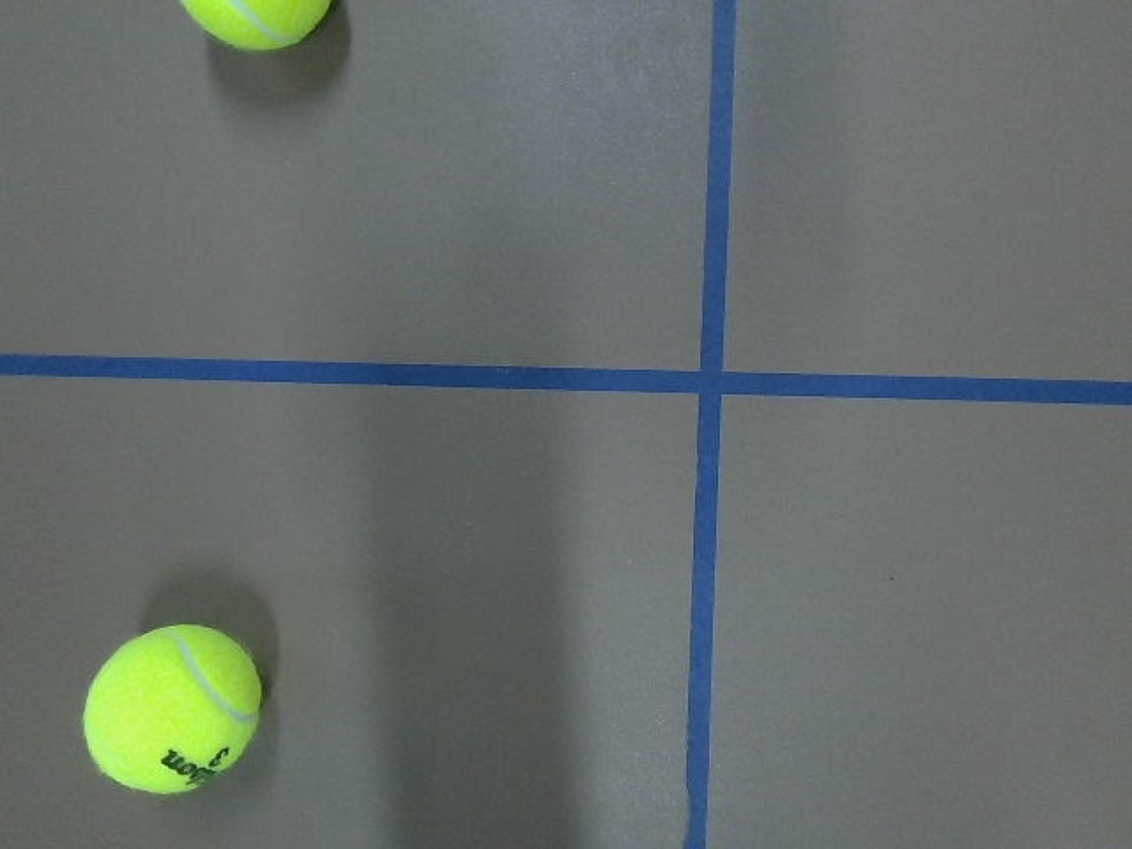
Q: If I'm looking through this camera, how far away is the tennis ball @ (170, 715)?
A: 32.4 centimeters.
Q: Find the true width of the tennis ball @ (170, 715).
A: 6.7 centimeters.
